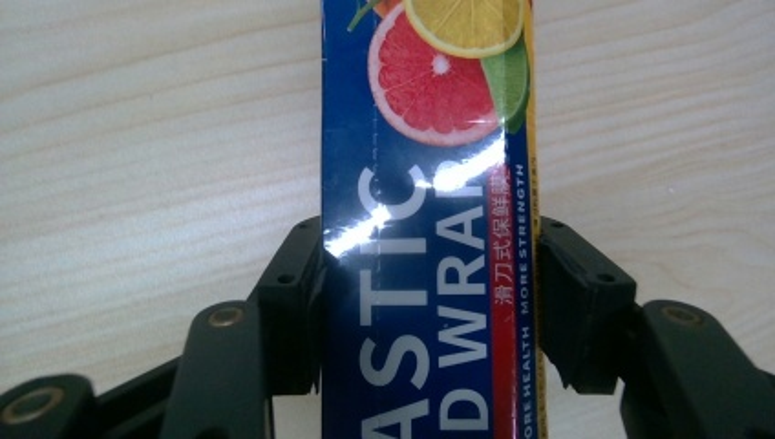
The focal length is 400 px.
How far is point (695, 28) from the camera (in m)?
0.156
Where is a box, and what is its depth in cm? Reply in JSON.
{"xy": [434, 370], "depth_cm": 8.0}
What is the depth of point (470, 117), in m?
0.086
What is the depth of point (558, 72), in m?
0.148
